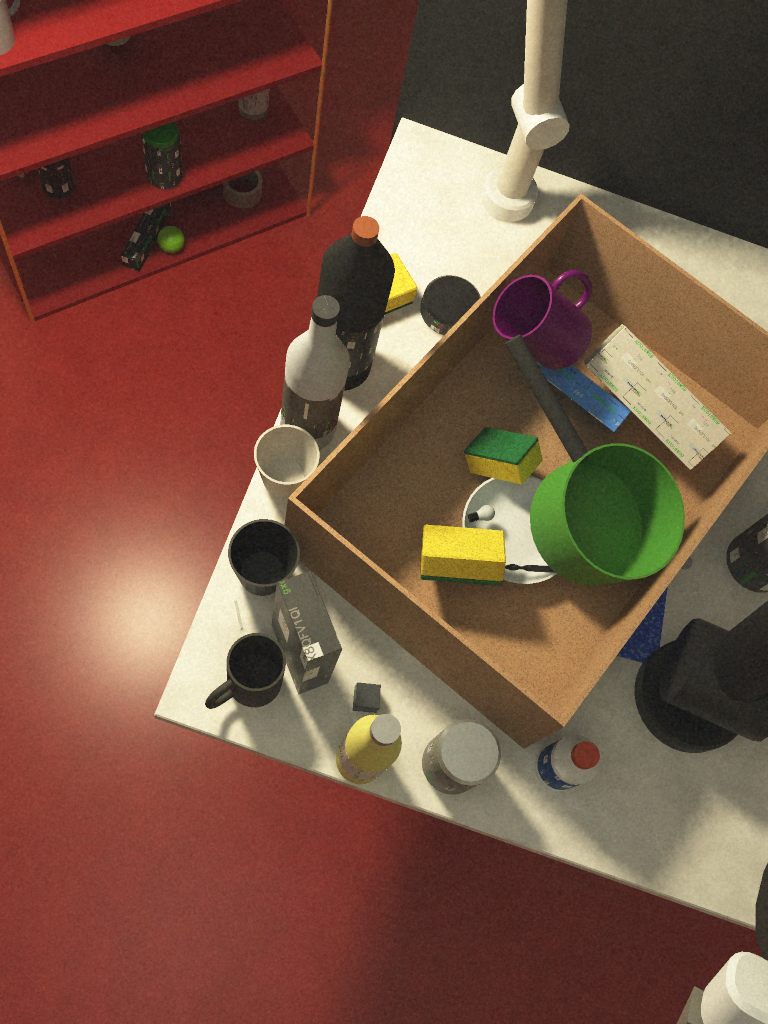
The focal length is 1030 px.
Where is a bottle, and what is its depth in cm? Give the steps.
Pixel: (369, 748)
Endpoints: (351, 728), (388, 766)
Size in pixels = √((388 − 351)² + (766 − 728)²) = 53 px
True size ≈ 5.7 cm
Depth = focal length × true size / size in pixels = 1030 × 5.7 / 53 = 110.8 cm
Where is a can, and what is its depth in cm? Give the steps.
Pixel: (461, 757)
Endpoints: (446, 727), (475, 786)
Size in pixels = √((475 − 446)² + (786 − 727)²) = 66 px
True size ≈ 7.2 cm
Depth = focal length × true size / size in pixels = 1030 × 7.2 / 66 = 112.4 cm
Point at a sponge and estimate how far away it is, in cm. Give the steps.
Pixel: (463, 555)
Endpoints: (422, 552), (505, 558)
Size in pixels = √((505 − 422)² + (558 − 552)²) = 83 px
True size ≈ 10.1 cm
Depth = focal length × true size / size in pixels = 1030 × 10.1 / 83 = 125.3 cm
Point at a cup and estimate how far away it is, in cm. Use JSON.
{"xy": [285, 458], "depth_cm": 137.3}
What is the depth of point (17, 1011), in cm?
184.8
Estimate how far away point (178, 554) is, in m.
2.191
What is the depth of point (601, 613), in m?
1.356
